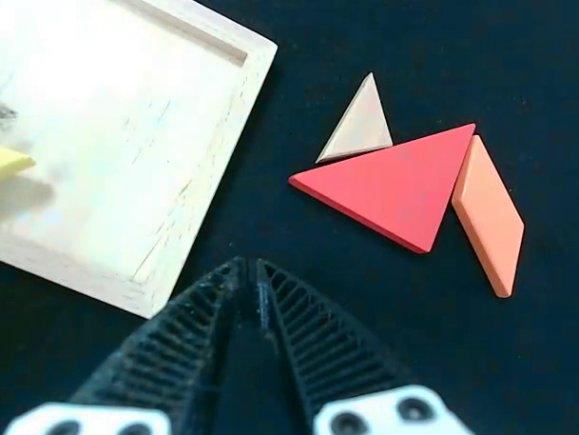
What is the depth value of pixel x=268, y=96?
=> 18.8 centimeters
what's the real distance pixel x=261, y=295 to pixel x=488, y=82
=> 17.0 centimeters
distance camera pixel x=287, y=168
=> 18.5 centimeters
I'd like the distance from the camera to pixel x=415, y=209.
=> 19.0 centimeters
Can you tell how far pixel x=488, y=82 is from the camera?
=> 21.9 centimeters
Please compare pixel x=261, y=295 and pixel x=559, y=187 and say which is nearer to the camera.
=> pixel x=261, y=295
What's the camera depth reading for pixel x=202, y=9?
=> 18.2 centimeters
How far is pixel x=202, y=9 to pixel x=559, y=187?
=> 19.1 centimeters
